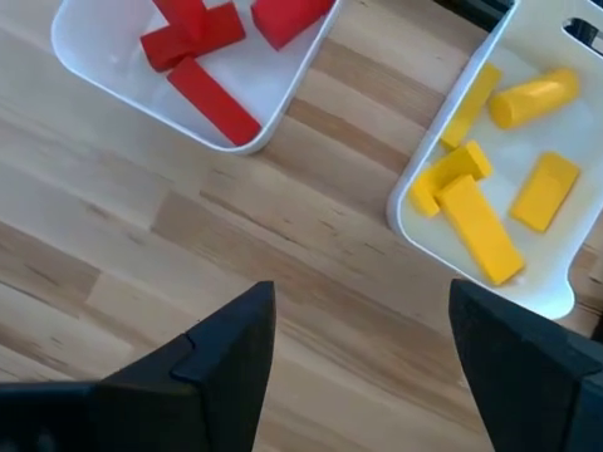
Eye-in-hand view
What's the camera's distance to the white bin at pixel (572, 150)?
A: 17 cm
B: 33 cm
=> B: 33 cm
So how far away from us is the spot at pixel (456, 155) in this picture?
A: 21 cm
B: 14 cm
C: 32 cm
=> C: 32 cm
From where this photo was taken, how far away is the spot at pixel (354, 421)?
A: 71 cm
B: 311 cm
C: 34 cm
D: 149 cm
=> C: 34 cm
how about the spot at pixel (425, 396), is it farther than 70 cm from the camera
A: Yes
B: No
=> B: No
